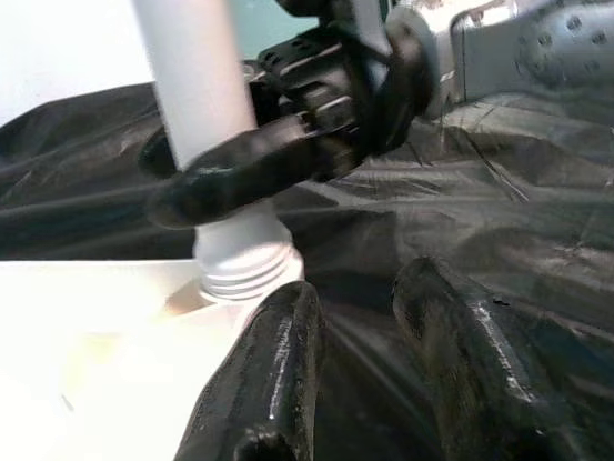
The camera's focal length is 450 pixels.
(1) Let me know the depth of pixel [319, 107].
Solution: ~0.174 meters.
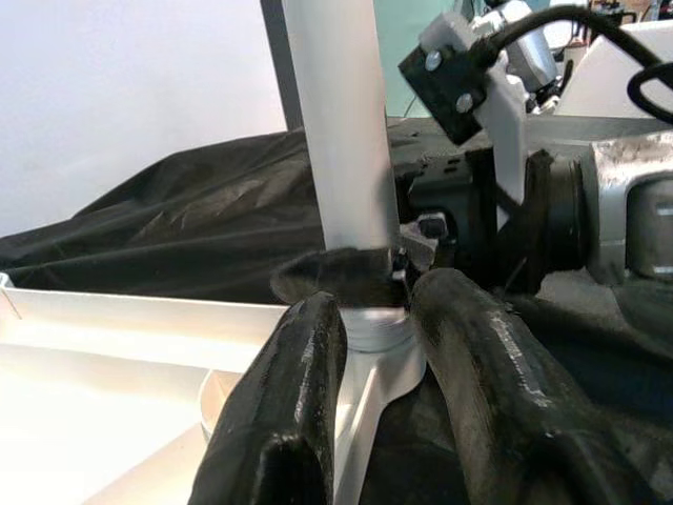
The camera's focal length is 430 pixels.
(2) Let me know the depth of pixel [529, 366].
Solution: ~0.062 meters.
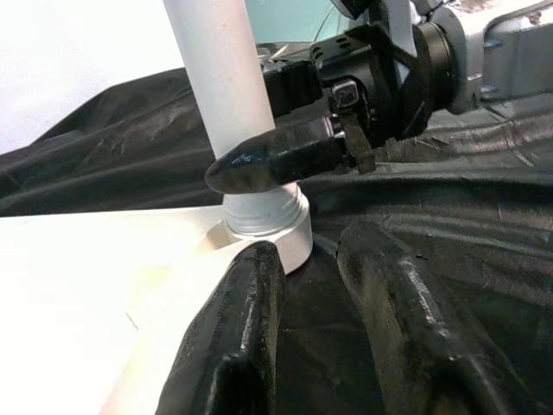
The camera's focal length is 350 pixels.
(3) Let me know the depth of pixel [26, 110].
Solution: ~0.517 meters.
